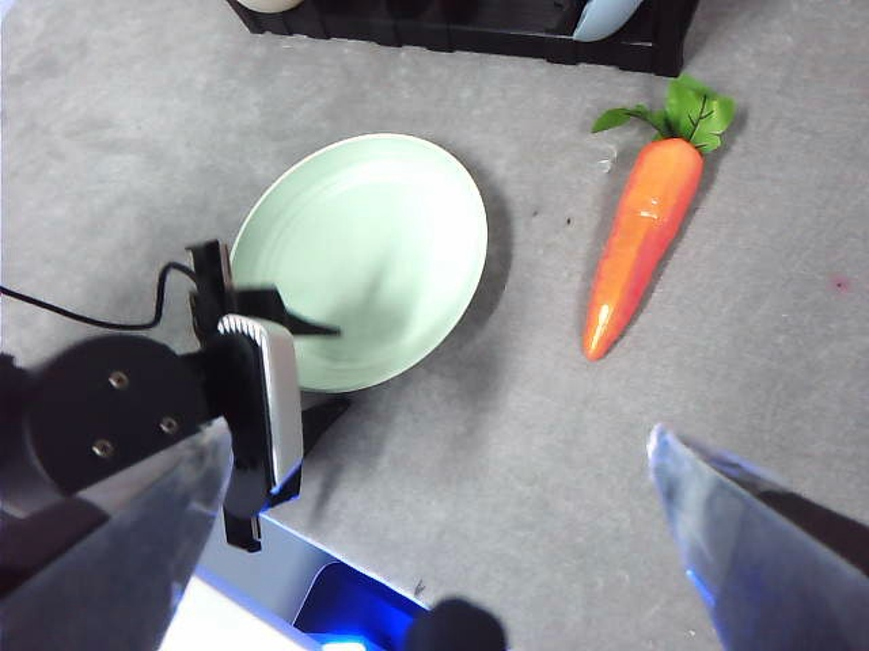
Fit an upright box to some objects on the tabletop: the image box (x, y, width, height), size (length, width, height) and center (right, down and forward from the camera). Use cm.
1. orange toy carrot: [583, 75, 152, 286], [17.7, 6.7, 3.9], [11.8, -6.8, 37.3] cm

